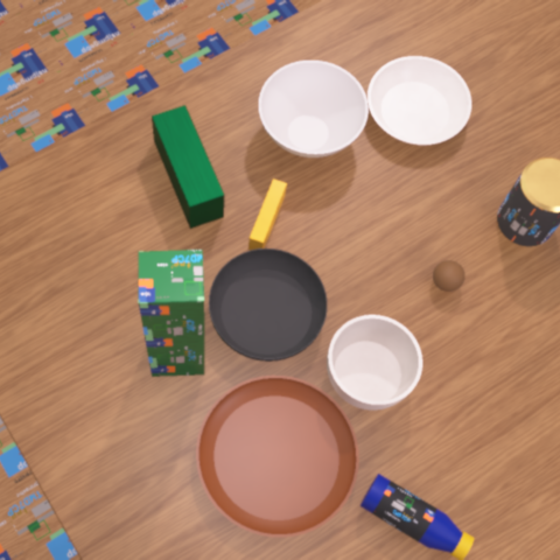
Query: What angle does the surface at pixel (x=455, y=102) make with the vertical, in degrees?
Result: 40 deg
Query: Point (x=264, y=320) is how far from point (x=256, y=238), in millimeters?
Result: 103 mm
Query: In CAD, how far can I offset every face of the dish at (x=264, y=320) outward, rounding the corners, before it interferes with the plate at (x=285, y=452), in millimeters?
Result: 17 mm
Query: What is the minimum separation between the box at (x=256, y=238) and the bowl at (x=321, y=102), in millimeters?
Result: 39 mm
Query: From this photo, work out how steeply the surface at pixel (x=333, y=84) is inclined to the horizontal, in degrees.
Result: 61 deg
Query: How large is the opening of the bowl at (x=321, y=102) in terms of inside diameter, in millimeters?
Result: 137 mm
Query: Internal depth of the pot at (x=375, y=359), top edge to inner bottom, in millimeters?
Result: 57 mm
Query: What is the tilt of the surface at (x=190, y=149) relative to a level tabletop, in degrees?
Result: 0 deg
